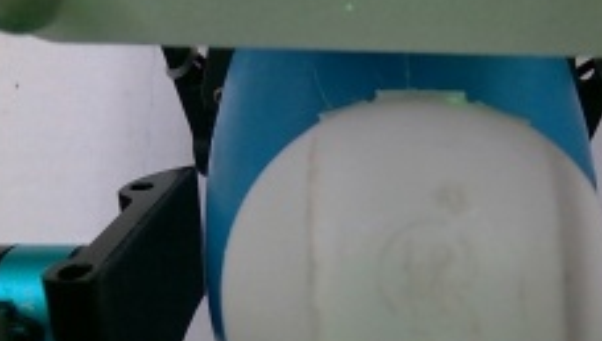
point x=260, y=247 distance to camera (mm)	62
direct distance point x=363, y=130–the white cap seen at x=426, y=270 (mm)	16
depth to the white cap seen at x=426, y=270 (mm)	47
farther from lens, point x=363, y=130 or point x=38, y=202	point x=38, y=202
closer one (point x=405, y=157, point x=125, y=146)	point x=405, y=157
